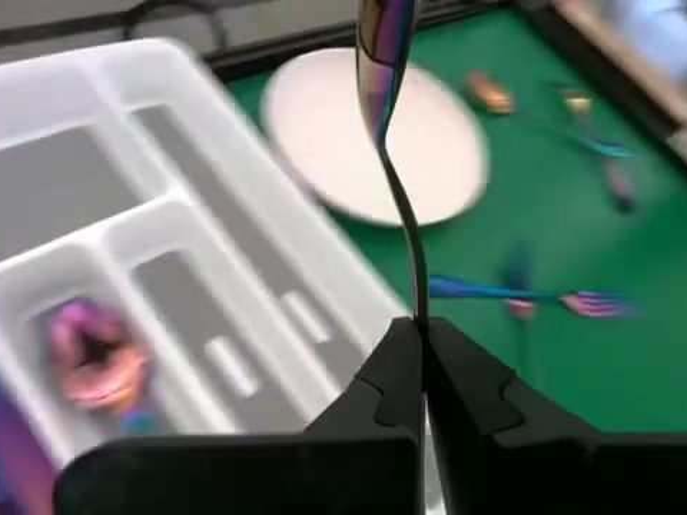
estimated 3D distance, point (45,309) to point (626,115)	64.9 centimeters
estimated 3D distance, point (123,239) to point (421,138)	27.5 centimeters
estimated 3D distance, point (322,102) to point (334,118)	1.7 centimeters
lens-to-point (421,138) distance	43.6 centimeters
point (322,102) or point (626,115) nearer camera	point (322,102)
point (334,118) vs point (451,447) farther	point (334,118)
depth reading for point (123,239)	27.9 centimeters
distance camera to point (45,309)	25.8 centimeters
